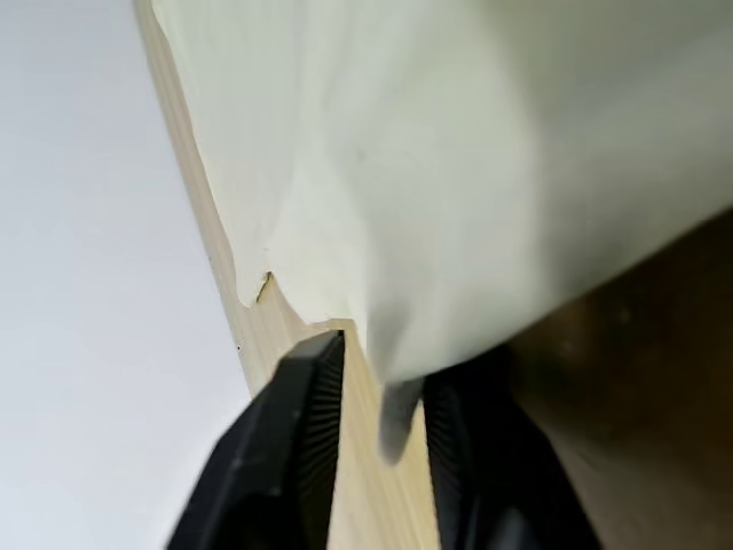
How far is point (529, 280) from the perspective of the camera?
0.07 m

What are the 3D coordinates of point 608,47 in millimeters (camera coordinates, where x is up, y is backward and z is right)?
(39, -54, 37)

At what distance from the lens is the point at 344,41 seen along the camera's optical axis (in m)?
0.10

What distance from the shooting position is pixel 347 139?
0.359 ft

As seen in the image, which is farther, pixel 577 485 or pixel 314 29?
pixel 314 29

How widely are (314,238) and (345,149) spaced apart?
0.04m

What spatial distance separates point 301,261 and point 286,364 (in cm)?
9.3

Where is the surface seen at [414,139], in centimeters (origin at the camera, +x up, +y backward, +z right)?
(4.0, -8.9, 1.0)

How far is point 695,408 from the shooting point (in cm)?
6.3

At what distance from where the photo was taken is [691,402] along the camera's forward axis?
0.06m

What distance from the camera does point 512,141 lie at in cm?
6.9

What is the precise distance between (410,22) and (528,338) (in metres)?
0.08

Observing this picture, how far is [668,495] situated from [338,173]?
11.9cm

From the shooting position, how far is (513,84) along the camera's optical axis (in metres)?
0.07

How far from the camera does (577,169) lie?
0.205 feet

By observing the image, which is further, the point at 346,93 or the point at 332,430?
the point at 346,93

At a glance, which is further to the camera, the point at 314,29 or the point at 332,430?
the point at 314,29

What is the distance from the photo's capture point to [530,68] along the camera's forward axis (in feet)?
0.21

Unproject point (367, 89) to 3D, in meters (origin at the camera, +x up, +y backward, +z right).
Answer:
(0.058, -0.098, -0.002)

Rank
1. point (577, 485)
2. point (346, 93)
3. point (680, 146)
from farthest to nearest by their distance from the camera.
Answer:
1. point (346, 93)
2. point (577, 485)
3. point (680, 146)

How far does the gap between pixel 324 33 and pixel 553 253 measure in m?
0.10

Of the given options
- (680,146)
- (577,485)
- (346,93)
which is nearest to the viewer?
(680,146)

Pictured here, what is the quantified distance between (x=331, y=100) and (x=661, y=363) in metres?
0.11
